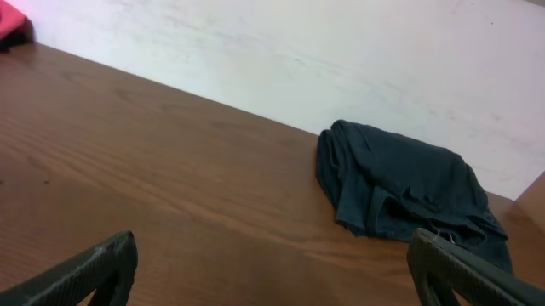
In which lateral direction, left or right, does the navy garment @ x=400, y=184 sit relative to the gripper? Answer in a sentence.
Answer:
That's right.
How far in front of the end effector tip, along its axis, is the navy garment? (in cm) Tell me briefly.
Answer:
24.8 cm more.
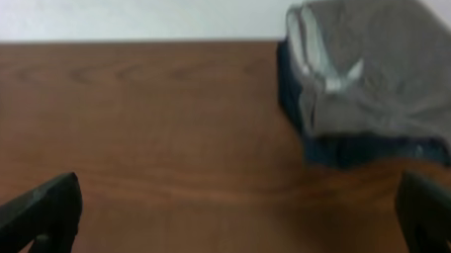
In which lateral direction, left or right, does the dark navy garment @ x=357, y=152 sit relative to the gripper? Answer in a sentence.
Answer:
That's right.
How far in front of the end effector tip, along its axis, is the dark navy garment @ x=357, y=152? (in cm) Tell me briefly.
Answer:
27.1 cm more.
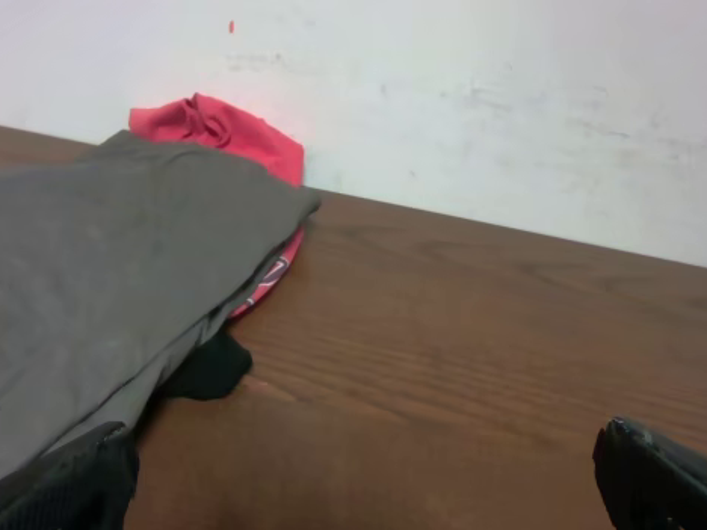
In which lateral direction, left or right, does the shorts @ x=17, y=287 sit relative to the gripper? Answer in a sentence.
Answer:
That's left.
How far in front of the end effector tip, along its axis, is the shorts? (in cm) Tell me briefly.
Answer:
20.6 cm more.
